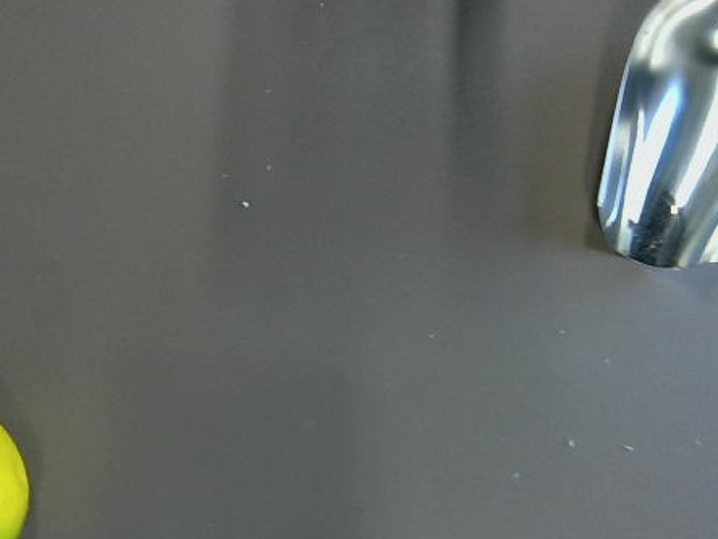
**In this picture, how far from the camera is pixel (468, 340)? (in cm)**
38.7

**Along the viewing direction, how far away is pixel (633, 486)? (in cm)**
37.5

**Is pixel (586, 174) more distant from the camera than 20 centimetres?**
Yes

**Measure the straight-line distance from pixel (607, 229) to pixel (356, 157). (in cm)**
13.4

